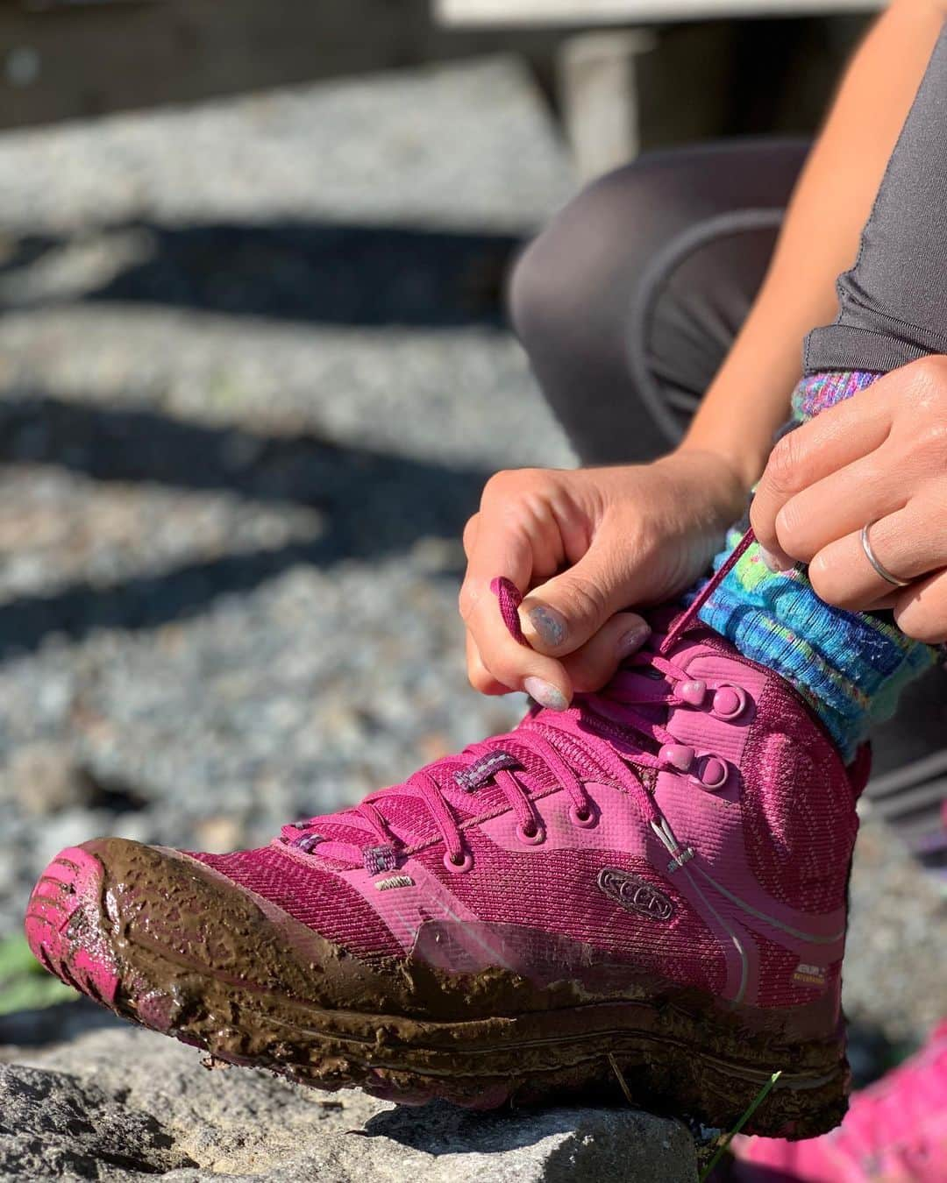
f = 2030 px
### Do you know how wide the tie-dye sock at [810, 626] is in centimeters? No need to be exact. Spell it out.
seven centimetres

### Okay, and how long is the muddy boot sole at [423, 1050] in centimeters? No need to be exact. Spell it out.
twenty-six centimetres

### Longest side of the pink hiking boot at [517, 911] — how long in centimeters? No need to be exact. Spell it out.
twenty-seven centimetres

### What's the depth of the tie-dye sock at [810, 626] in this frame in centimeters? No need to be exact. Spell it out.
sixty-eight centimetres

